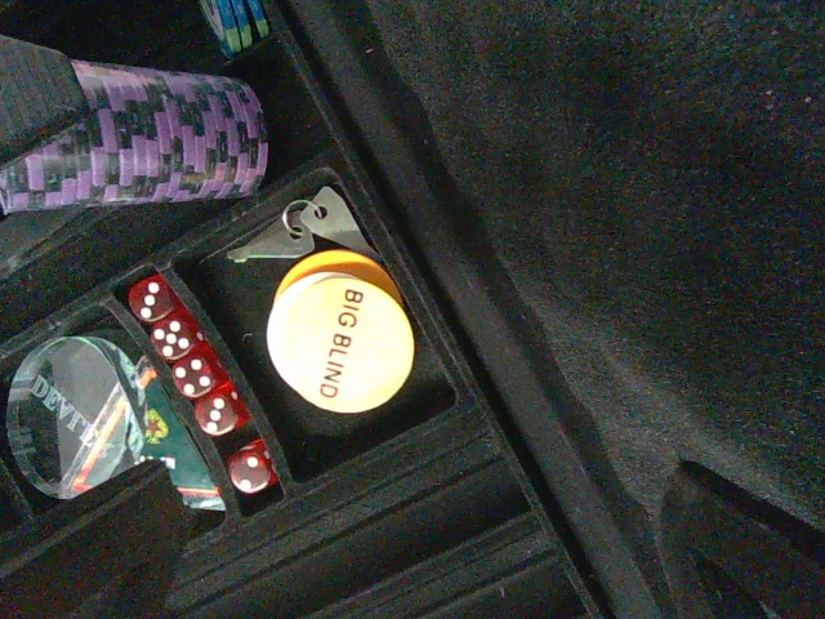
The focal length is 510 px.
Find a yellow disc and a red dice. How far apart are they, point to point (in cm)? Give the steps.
Yellow disc: pixel (339, 335), depth ≈ 17.1 cm
Red dice: pixel (253, 473), depth ≈ 18.3 cm
Offset in the image plane ≈ 6.1 cm
Depth offset = 18.3 - 17.1 = 1.2 cm
Total distance = √(offset in the image plane² + depth offset²) = √(6.1² + 1.2²) = 6.2 cm
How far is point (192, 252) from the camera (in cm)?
17.8
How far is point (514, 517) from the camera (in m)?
0.18
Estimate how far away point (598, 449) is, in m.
0.15
